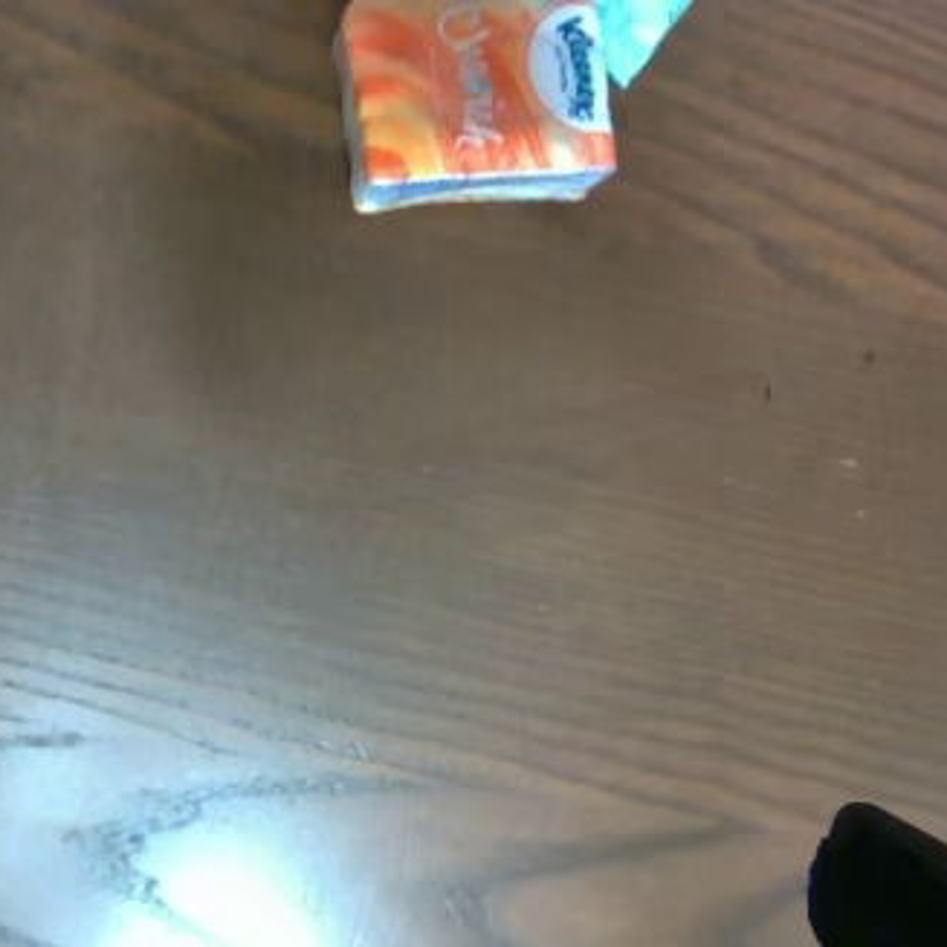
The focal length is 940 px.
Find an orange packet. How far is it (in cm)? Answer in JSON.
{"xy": [473, 73], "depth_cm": 24.9}
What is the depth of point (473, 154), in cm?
25.0
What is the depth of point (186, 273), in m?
0.277
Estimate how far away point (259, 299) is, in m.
0.281
